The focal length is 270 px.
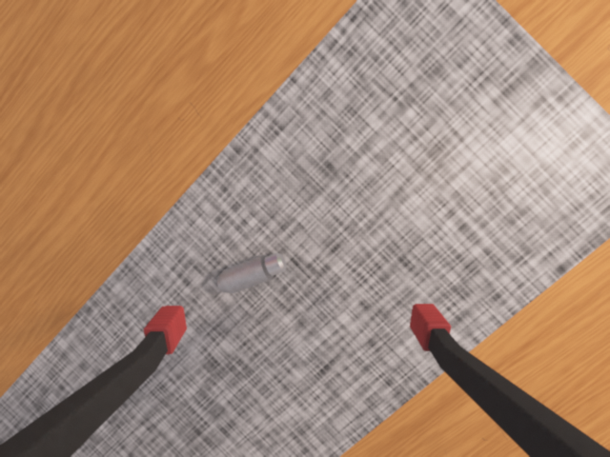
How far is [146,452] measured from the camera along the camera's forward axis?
0.245 metres

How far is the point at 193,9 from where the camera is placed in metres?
0.204

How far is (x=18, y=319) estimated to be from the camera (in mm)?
246

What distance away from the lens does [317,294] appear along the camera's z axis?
216 mm

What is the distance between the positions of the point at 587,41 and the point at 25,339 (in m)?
0.496

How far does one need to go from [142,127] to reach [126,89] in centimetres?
3.1

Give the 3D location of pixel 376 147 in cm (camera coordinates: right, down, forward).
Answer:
(5.2, -5.9, 20.0)

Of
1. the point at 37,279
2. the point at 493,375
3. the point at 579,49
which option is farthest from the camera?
the point at 37,279

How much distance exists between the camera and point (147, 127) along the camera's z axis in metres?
0.217

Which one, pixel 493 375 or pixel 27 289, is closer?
pixel 493 375

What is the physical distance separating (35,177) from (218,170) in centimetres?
15.9

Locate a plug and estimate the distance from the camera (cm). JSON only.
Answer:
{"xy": [251, 272], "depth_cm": 19.9}

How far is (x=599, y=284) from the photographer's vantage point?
19.6 centimetres

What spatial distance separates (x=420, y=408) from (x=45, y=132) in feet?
1.236

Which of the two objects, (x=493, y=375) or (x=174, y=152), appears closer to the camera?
(x=493, y=375)

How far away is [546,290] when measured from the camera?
20.0 centimetres

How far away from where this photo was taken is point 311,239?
0.212 meters

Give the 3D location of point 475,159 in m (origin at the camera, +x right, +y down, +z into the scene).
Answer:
(0.121, -0.049, 0.195)
